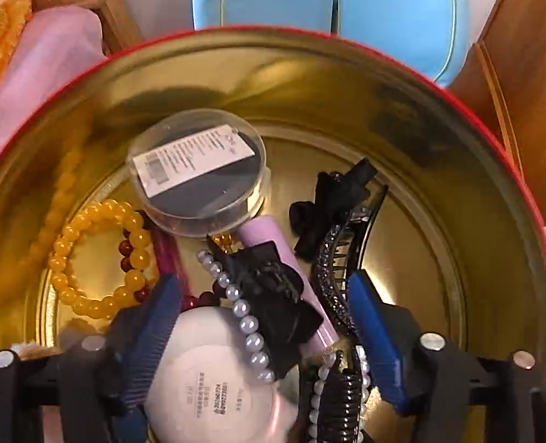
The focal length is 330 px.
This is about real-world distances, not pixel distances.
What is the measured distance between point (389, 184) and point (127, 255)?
0.160m

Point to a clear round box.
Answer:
[198,168]

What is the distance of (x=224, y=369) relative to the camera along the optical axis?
0.139m

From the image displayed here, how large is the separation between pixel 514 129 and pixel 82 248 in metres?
0.847

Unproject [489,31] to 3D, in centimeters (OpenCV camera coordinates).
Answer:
(61.9, -51.7, 67.5)

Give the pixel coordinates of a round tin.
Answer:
(318,76)

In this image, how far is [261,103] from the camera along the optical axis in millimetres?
183

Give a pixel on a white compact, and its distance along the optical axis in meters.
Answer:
[215,406], 0.133 meters

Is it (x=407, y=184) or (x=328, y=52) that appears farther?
(x=407, y=184)

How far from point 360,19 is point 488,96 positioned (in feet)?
1.704

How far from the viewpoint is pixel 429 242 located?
0.182 m

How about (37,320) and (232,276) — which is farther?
(37,320)

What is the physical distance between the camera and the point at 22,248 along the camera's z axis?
0.509 feet

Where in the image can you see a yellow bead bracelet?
(63, 265)

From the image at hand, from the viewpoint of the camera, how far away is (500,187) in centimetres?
11.7

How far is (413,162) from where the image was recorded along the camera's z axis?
16.8cm

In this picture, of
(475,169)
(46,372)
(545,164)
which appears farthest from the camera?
(545,164)

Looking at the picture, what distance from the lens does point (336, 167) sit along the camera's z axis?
19.8 cm

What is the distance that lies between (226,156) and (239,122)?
0.025m

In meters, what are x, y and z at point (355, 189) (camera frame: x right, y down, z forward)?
(0.040, -0.015, 0.157)

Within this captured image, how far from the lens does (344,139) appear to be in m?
0.188
